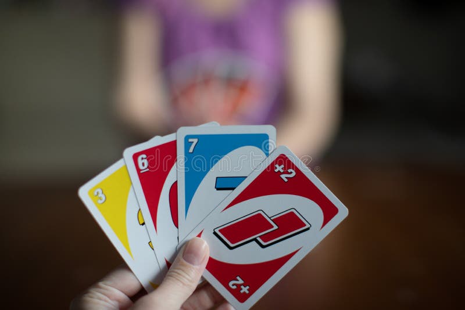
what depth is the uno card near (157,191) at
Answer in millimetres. 372
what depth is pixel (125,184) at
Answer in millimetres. 368
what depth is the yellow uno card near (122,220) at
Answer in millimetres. 368
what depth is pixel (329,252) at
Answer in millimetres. 452
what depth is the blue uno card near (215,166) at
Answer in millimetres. 371
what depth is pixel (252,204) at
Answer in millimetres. 368
